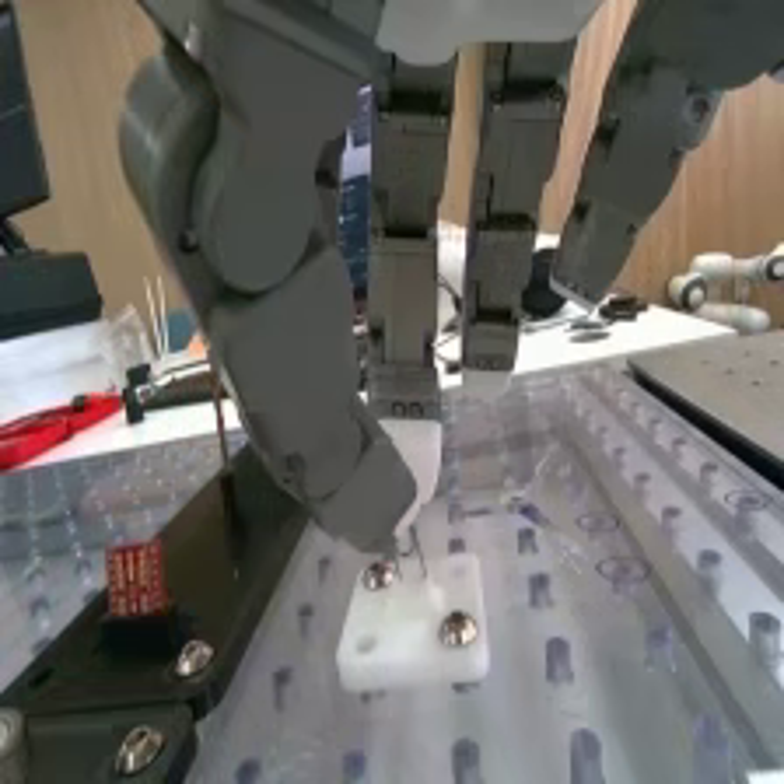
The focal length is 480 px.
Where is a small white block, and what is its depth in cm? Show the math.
Position in the image: (390, 638)
Edge pixels: (344, 630), (483, 616)
Size in the image = √((483 - 344)² + (630 - 616)²) = 140 px
Real size ≈ 3.9 cm
Distance = focal length · real size / size in the image = 480 · 3.9 / 140 = 13.4 cm
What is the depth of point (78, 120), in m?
2.75
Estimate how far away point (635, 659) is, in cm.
11.7
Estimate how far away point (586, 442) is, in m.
0.23
